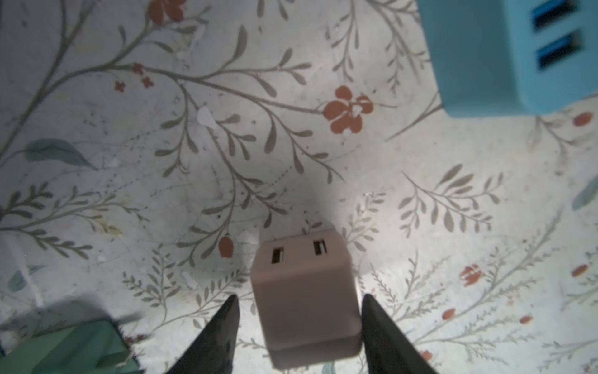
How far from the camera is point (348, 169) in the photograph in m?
0.093

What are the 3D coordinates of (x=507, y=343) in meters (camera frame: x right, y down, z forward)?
(0.125, 0.088, 0.126)

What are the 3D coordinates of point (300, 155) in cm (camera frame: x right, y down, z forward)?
(0.0, -1.2, 9.1)

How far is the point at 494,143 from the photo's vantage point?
9.2cm

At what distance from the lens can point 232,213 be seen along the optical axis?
9.6cm

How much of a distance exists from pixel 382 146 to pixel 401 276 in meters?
0.065

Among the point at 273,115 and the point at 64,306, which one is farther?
the point at 64,306

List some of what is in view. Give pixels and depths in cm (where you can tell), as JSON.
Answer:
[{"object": "worktop", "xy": [226, 129], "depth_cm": 8.6}, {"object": "plug", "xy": [305, 298]}]

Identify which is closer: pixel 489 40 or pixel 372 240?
pixel 489 40

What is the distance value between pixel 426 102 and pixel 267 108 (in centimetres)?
6.5

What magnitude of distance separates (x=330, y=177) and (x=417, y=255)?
0.060m

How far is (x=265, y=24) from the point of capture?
7.7 centimetres

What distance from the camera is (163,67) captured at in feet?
0.260

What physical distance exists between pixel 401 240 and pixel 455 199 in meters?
0.031

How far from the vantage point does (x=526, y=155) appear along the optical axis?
94 millimetres

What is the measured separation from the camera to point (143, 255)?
10.0 centimetres

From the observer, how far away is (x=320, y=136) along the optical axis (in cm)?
8.9
